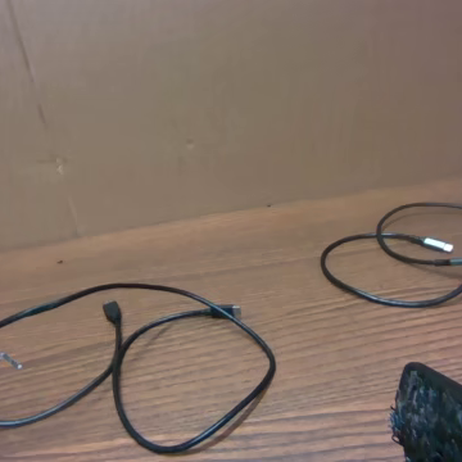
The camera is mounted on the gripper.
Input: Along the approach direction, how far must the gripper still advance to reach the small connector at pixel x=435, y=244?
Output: approx. 33.5 centimetres
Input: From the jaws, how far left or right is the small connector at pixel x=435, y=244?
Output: right 25.9 centimetres
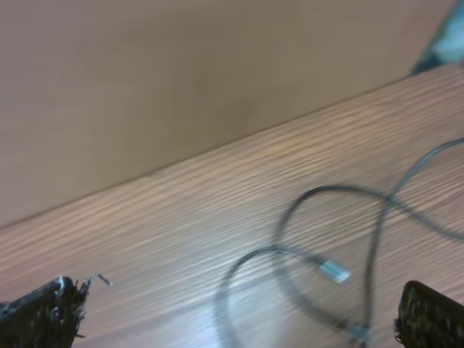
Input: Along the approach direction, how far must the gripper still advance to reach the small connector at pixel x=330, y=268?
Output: approx. 20.2 centimetres
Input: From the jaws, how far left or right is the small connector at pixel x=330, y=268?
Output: right 9.1 centimetres
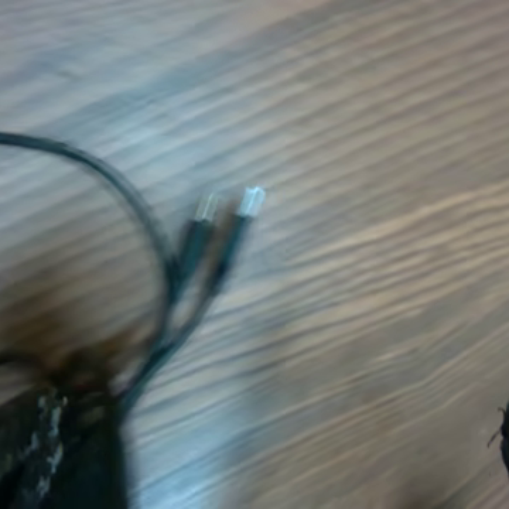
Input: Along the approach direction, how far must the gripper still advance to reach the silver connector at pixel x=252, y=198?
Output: approx. 14.1 centimetres
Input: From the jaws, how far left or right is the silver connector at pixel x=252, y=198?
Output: left 1.6 centimetres
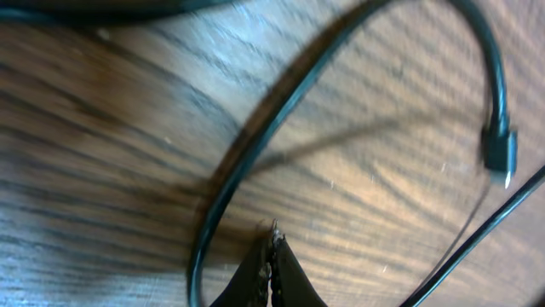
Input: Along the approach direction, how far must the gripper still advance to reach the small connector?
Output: approx. 5.1 centimetres
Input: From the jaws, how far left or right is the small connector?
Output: right 11.0 centimetres
